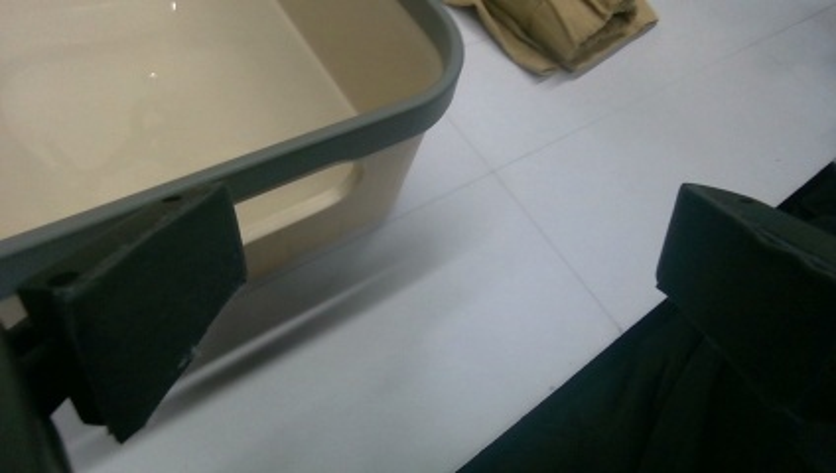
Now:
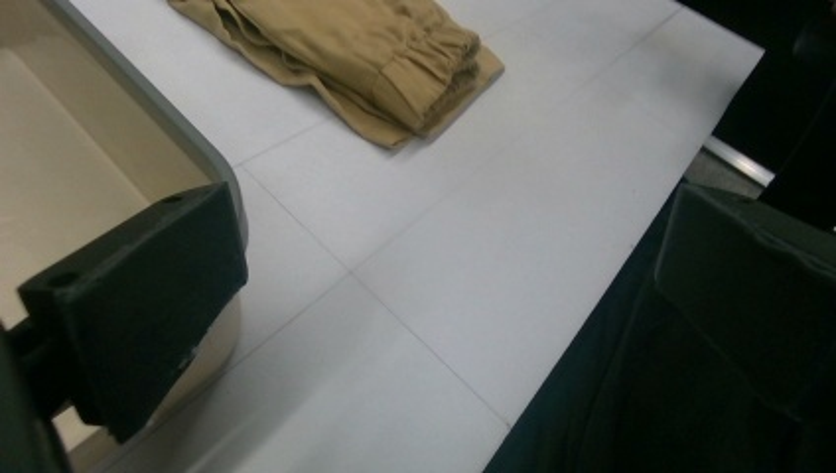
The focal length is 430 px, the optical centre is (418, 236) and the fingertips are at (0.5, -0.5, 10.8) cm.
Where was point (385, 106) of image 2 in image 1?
[541, 33]
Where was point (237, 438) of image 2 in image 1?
[388, 276]
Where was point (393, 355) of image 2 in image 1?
[523, 247]
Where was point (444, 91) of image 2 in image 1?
[601, 28]
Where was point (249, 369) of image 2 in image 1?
[402, 227]
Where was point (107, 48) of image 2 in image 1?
out of view
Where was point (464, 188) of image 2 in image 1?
[603, 123]
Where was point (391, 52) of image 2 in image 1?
out of view
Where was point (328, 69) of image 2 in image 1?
out of view
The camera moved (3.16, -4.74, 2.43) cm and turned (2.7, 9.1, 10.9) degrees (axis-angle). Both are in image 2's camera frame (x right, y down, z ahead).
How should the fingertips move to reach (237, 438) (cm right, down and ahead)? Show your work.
Match in image 1: (388, 276)
Lens distortion: small
Corrected for the turn = (388, 276) rotated by (-2.7, -9.1, -10.9) degrees = (328, 309)
Shift in y = 309 - 438 = -129 px
Pixels from centre = 309 - 236 = 73 px
Depth = (focal length * move down - pixels from centre * move ahead) / shift = (430 * (-4.74) - 73 * 2.43) / (-129) = (-2038.2 - 177.39) / (-129) = -2215.59 / (-129) = 17.2 cm
Right of the camera = (x - centre x) * depth / focal length = (237 - 418) * 17.2 / 430 = -7.2 cm
Down from the camera = (y - centre y) * depth / focal length = (438 - 236) * 17.2 / 430 = 8.1 cm
From the fingertips = (right, down, depth) - fingertips = (-7.2, 8.1, 17.2) - (0.5, -0.5, 10.8) = (-7.7, 8.6, 6.4) cm
Between the fingers? no
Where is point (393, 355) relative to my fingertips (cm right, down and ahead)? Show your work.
Match in image 1: (523, 247)
Lens distortion: small
Corrected for the turn = (523, 247) rotated by (-2.7, -9.1, -10.9) degrees = (455, 253)
Shift in y = 253 - 355 = -102 px
Pixels from centre = 253 - 236 = 17 px
Depth = (focal length * move down - pixels from centre * move ahead) / shift = (430 * (-4.74) - 17 * 2.43) / (-102) = (-2038.2 - 41.31) / (-102) = -2079.51 / (-102) = 20.4 cm
Right of the camera = (x - centre x) * depth / focal length = (393 - 418) * 20.4 / 430 = -1.2 cm
Down from the camera = (y - centre y) * depth / focal length = (355 - 236) * 20.4 / 430 = 5.6 cm
From the fingertips = (right, down, depth) - fingertips = (-1.2, 5.6, 20.4) - (0.5, -0.5, 10.8) = (-1.7, 6.1, 9.6) cm
Between the fingers? no
